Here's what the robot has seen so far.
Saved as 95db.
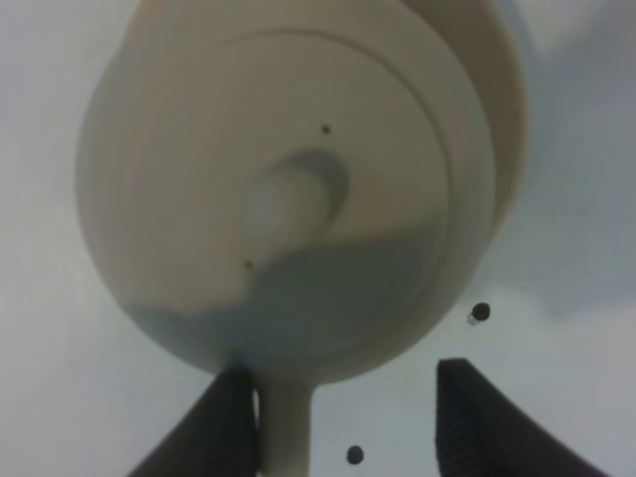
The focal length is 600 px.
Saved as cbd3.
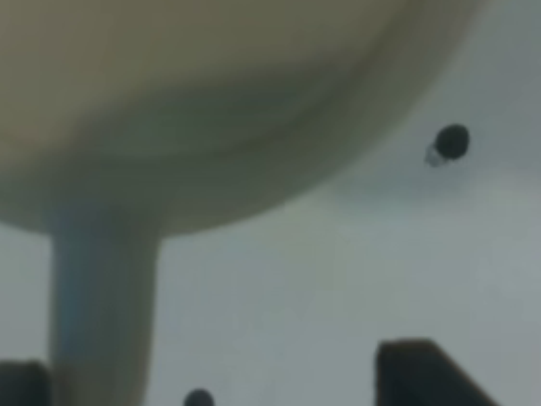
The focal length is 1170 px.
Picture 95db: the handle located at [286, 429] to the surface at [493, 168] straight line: 9 cm
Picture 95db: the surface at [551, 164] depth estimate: 17 cm
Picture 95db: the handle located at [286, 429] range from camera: 12 cm
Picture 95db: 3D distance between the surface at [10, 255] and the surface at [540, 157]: 15 cm
